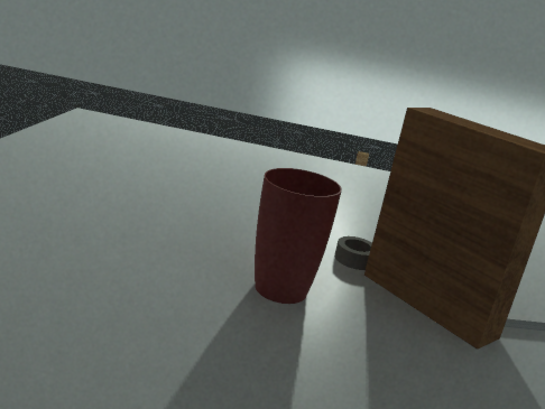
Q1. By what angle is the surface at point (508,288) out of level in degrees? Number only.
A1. 90

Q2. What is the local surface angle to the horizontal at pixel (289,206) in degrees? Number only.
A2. 89

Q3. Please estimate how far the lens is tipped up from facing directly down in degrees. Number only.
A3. 69

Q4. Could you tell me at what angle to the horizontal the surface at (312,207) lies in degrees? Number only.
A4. 89

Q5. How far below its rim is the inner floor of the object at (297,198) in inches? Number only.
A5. 4.5

